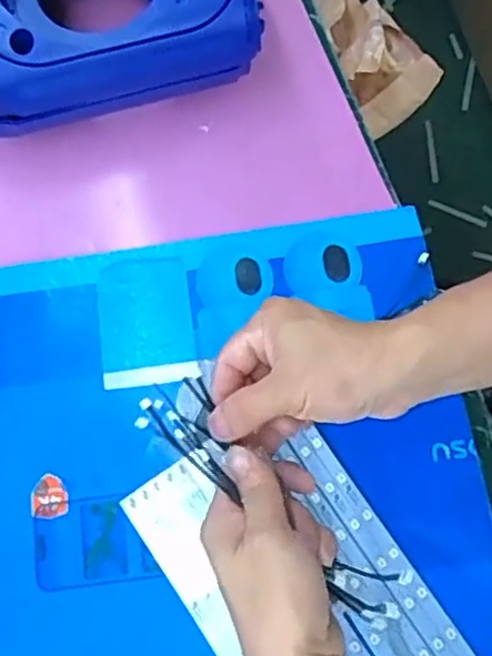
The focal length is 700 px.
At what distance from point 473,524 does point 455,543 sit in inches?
0.68

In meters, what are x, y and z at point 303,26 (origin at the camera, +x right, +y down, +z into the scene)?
(0.049, -0.255, 0.571)

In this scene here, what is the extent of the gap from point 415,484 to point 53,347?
271 mm

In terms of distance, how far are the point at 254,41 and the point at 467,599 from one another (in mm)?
403

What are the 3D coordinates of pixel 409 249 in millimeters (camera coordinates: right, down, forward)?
(121, -60, 526)

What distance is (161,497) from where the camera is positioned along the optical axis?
476 mm

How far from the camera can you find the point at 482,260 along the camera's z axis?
1262mm

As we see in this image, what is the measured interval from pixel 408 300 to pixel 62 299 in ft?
0.835

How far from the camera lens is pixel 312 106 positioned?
60.8 centimetres

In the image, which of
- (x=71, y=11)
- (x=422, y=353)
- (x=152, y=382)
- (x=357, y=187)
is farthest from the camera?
(x=357, y=187)

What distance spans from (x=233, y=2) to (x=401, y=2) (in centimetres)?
108.6

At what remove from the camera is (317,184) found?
662mm

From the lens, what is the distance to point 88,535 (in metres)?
0.488

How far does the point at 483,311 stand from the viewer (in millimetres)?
354

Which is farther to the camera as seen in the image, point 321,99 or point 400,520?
point 321,99

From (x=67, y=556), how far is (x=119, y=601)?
0.147 ft

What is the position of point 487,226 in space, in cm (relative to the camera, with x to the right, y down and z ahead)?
(43.1, -18.4, 126.9)

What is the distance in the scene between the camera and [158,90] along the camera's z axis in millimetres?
511

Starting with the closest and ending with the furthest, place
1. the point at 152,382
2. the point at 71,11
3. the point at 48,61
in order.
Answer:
the point at 48,61 → the point at 152,382 → the point at 71,11

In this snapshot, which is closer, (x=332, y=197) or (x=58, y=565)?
(x=58, y=565)

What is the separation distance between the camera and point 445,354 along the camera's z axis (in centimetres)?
35.9

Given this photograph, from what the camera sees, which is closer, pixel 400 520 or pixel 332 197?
pixel 400 520

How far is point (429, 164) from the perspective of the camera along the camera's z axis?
4.298 ft
